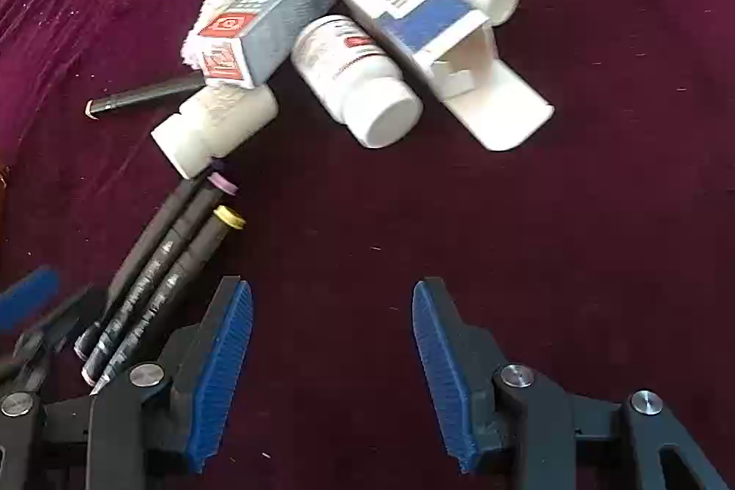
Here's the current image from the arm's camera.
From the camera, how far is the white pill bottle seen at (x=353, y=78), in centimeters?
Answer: about 19.3 centimeters
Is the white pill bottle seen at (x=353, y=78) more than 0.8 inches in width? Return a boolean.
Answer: true
